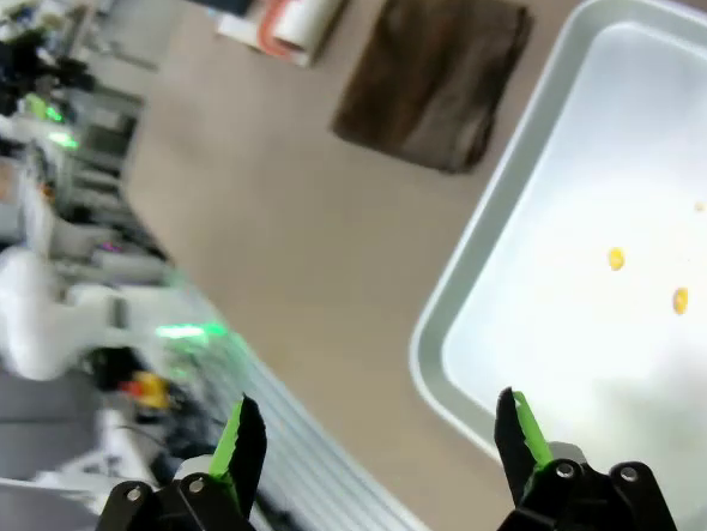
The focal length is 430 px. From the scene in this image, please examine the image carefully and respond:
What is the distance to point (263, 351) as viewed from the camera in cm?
49.1

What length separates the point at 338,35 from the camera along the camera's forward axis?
45.5cm

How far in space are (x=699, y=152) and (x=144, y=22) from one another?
4.142 metres

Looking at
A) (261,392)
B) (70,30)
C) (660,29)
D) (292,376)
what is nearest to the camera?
(660,29)

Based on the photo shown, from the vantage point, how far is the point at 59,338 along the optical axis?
23.44 inches

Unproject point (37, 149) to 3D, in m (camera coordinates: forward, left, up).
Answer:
(1.612, 1.470, 0.547)

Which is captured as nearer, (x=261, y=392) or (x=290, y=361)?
(x=290, y=361)

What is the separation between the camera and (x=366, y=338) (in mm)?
400

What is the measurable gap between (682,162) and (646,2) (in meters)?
0.125

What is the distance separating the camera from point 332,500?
23.09 inches

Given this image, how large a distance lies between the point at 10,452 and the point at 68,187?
182.4 cm

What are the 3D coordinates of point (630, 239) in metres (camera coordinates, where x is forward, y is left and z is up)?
(0.259, -0.190, 0.019)

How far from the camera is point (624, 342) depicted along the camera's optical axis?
25.6 centimetres

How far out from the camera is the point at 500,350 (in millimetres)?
313

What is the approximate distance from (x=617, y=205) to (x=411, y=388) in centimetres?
22.3

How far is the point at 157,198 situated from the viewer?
69.7 centimetres

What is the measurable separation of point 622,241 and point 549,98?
11.6 cm

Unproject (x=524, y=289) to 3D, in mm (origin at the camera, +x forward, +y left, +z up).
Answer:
(306, -126, -17)

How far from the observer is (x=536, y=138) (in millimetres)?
295

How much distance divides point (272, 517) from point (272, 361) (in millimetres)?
370

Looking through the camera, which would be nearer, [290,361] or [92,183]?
[290,361]

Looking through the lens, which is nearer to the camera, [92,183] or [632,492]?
[632,492]

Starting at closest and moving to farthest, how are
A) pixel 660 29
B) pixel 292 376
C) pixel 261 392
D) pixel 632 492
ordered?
pixel 632 492
pixel 660 29
pixel 292 376
pixel 261 392
